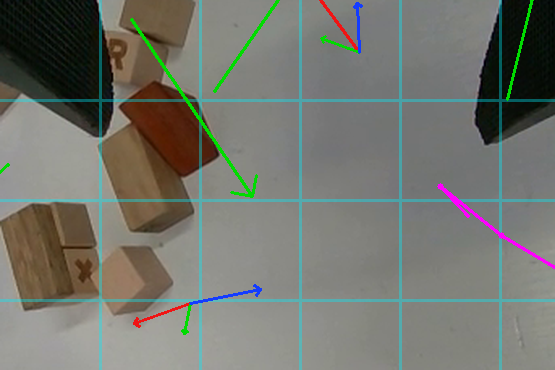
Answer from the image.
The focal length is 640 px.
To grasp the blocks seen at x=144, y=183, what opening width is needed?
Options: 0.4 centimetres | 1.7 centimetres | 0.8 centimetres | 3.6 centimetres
3.6 centimetres
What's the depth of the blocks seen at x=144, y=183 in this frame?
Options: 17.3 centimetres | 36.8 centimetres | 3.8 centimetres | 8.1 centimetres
36.8 centimetres
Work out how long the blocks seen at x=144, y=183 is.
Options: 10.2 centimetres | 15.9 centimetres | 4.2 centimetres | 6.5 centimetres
6.5 centimetres
